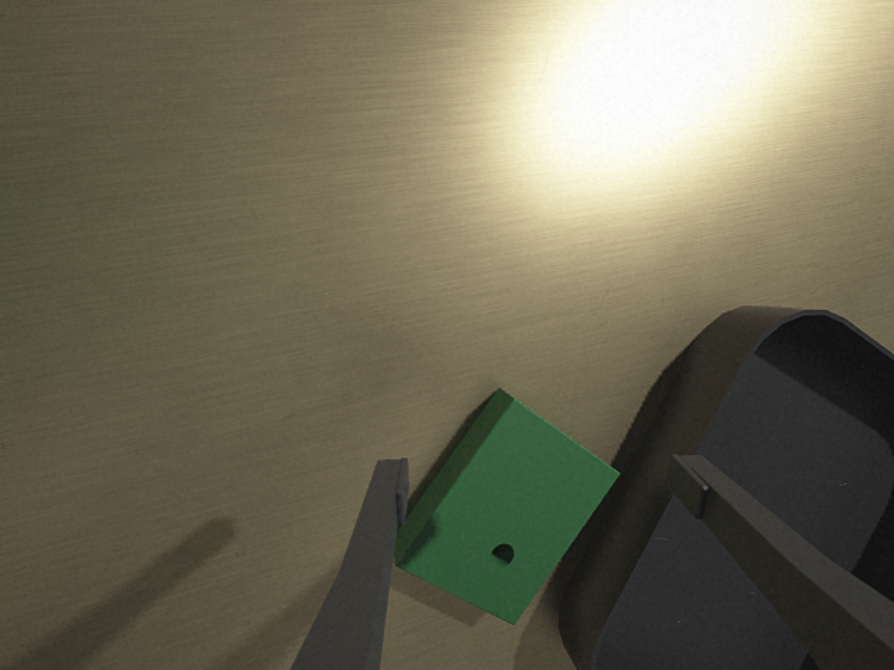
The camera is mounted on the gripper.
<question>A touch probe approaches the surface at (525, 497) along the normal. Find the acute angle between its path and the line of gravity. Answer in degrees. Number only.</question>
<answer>0</answer>
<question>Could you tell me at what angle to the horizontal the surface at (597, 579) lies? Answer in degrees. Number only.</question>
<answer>90</answer>
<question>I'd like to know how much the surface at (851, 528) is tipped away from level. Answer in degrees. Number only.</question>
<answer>0</answer>
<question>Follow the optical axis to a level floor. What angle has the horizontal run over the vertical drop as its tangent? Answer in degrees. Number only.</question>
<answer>15</answer>
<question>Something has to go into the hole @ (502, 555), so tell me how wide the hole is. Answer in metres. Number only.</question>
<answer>0.011</answer>
